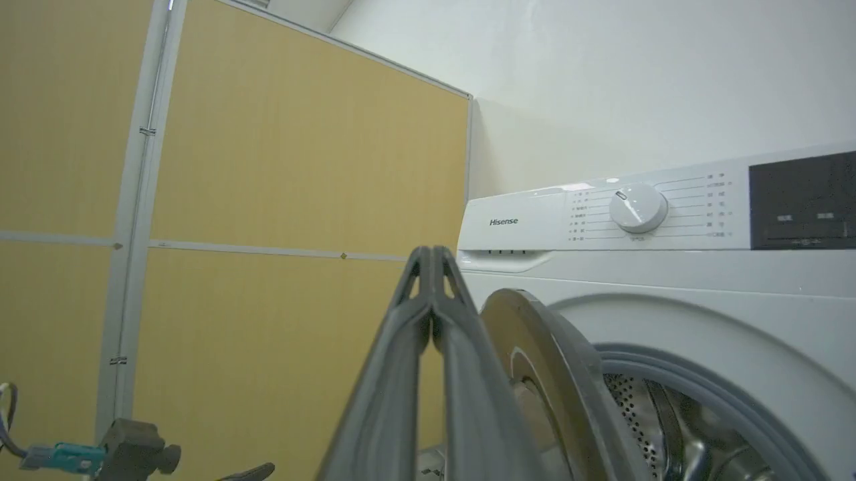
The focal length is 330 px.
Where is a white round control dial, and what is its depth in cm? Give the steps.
Pixel: (638, 207)
Edges: (616, 191), (659, 225)
Size in the image = √((659 - 616)² + (225 - 191)²) = 55 px
True size ≈ 6.0 cm
Distance = focal length × true size / size in the image = 330 × 6.0 / 55 = 36.0 cm
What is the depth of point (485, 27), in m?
0.993
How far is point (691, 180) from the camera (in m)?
0.317
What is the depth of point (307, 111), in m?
0.768
